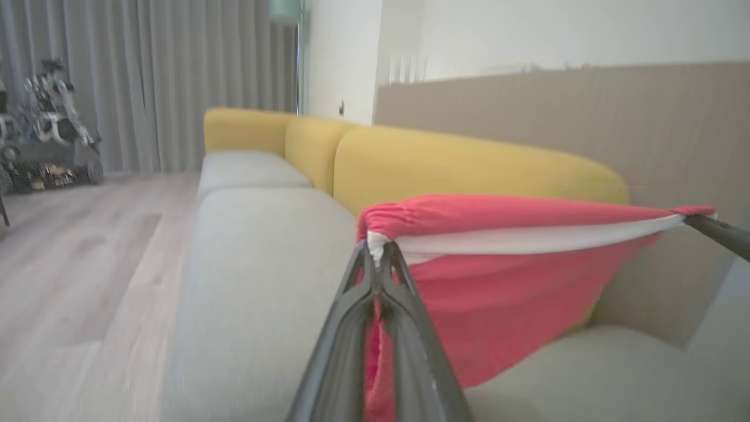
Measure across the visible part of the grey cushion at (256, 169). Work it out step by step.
True span ≈ 57.3 cm
Endpoints: (201, 177), (290, 165)
Span in the image = √((290 - 201)² + (177 - 165)²) = 90 px
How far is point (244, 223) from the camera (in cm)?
89.9
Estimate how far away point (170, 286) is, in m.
1.149
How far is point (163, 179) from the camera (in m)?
2.637
